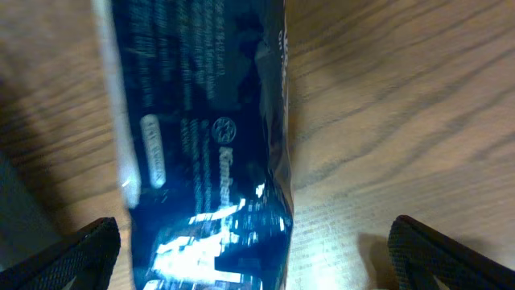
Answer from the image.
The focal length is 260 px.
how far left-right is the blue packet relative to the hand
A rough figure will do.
Left: 17 mm
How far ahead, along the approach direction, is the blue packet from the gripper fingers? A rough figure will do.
7 mm
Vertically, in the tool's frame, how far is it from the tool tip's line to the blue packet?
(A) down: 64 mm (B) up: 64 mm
(B)
